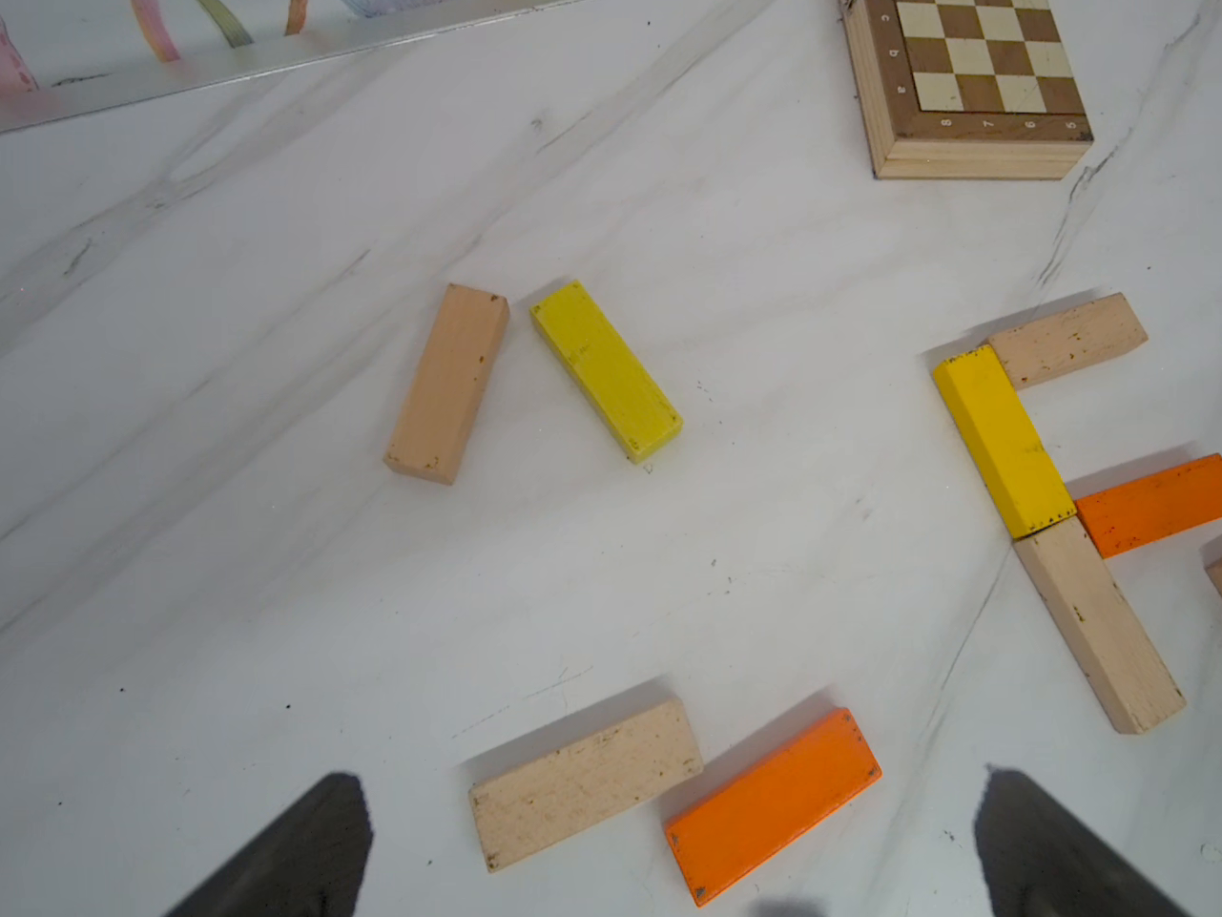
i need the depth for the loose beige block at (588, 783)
25.2 centimeters.
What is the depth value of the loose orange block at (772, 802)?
25.7 centimeters.
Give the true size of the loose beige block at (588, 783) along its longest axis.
8.8 centimeters.
